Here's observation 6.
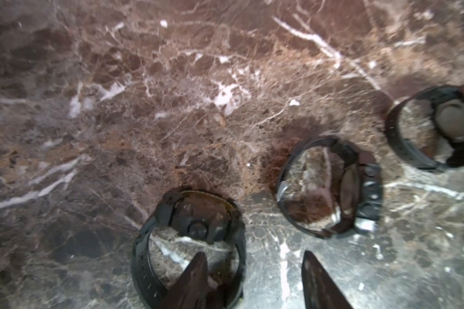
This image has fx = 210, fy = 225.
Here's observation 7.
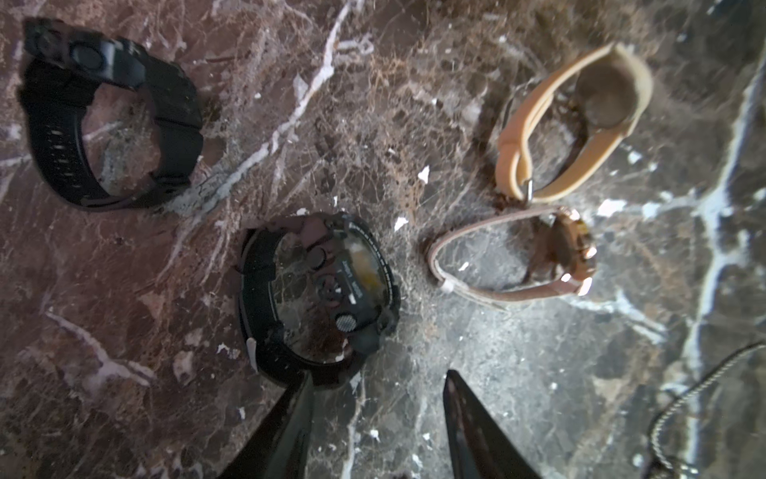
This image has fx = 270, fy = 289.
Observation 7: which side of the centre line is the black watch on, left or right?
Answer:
left
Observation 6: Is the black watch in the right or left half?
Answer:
right
